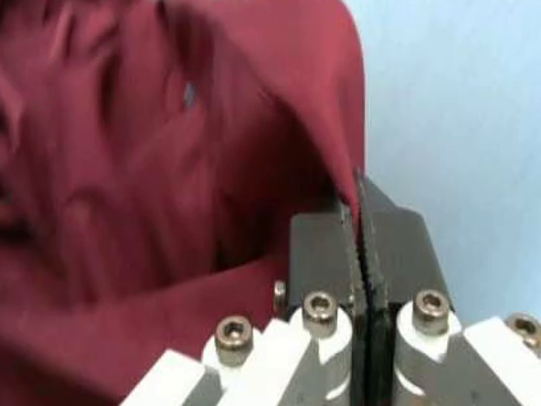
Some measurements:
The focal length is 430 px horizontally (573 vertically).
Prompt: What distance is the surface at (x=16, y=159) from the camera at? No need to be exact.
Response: 28 cm.

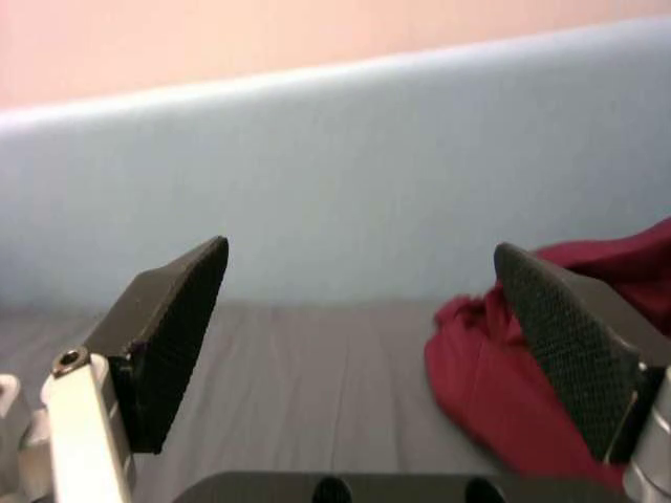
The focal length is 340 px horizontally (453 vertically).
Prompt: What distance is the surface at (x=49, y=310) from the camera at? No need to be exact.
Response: 87 cm.

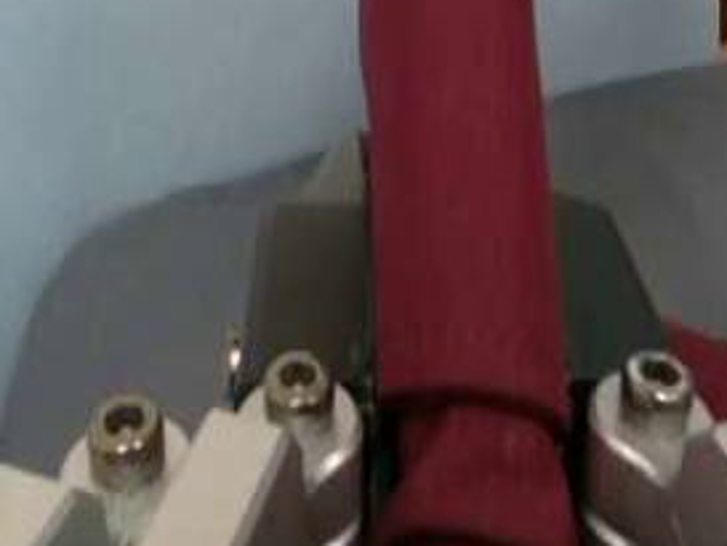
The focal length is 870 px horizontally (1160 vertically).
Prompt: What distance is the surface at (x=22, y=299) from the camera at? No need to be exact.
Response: 74 cm.

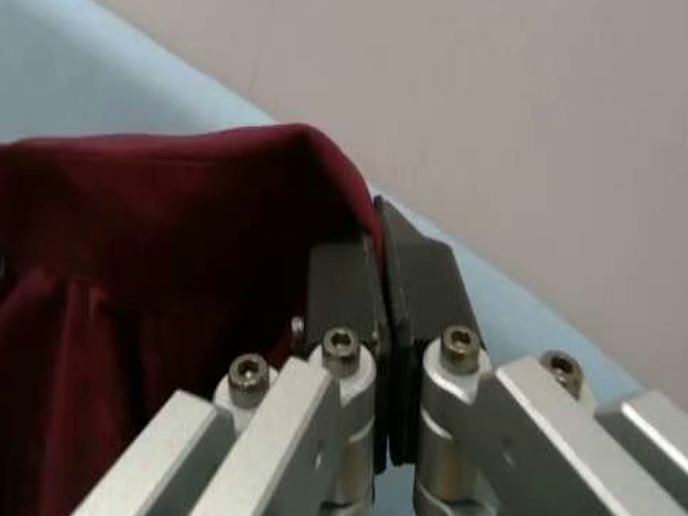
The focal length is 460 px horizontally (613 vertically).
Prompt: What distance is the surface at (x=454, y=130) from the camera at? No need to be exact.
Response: 67 cm.

